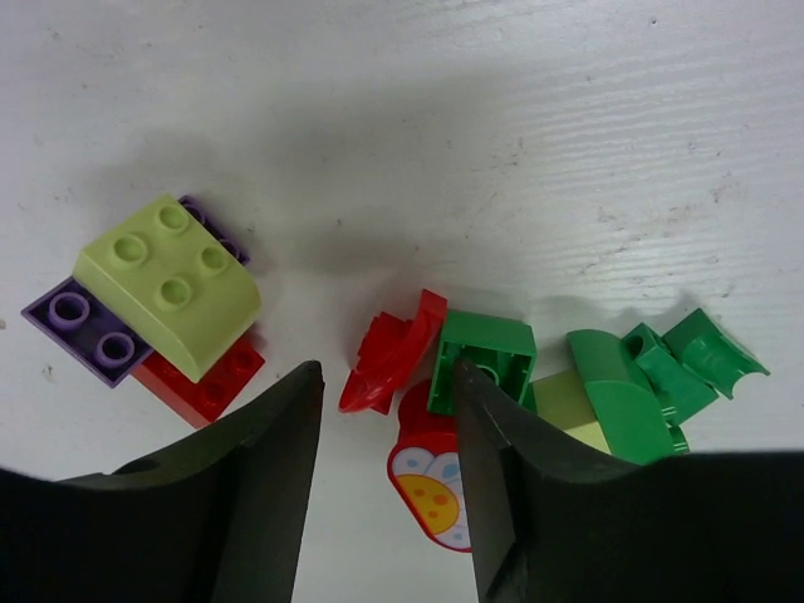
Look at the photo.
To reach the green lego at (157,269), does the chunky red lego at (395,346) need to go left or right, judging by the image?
left
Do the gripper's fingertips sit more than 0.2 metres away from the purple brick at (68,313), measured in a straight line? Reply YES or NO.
NO.
